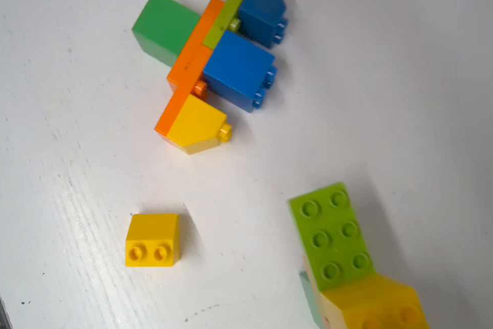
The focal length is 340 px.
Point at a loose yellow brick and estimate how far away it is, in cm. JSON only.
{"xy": [152, 240], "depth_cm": 22.0}
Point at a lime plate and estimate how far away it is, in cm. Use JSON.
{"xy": [331, 235], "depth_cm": 18.5}
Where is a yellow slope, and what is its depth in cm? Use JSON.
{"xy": [195, 125], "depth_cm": 22.5}
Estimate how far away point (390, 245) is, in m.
0.235
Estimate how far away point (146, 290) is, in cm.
24.5
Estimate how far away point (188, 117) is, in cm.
22.5
